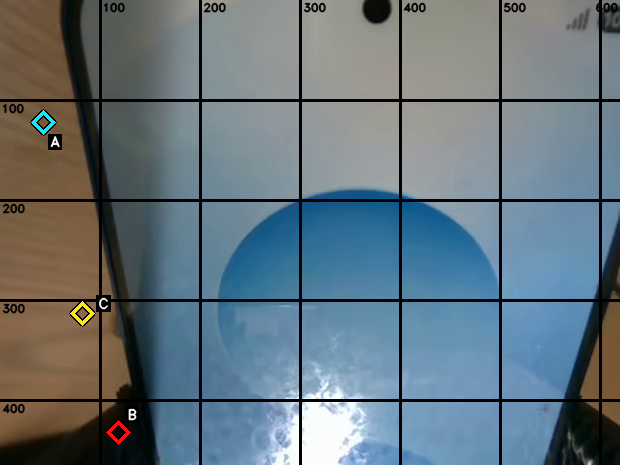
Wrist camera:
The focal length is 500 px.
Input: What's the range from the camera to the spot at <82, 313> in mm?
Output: 226
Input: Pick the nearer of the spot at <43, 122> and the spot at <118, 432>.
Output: spot at <118, 432>
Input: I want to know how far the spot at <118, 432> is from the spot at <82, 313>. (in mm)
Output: 158
